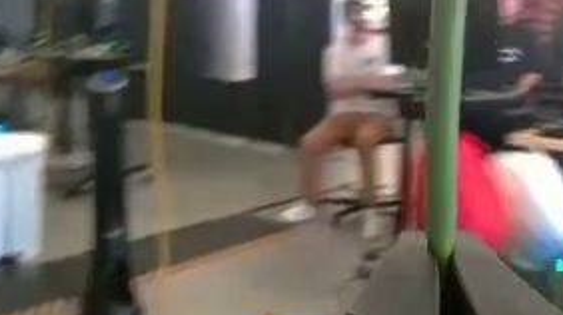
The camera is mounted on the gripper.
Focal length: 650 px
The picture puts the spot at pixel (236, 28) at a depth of 5.81m.
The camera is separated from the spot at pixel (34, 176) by 3.43m.
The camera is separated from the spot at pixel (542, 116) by 2.90m.
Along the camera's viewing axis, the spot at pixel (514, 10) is 2.99m out.
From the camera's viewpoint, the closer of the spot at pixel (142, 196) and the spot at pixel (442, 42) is the spot at pixel (442, 42).
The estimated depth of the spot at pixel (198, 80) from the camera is 6.06m.
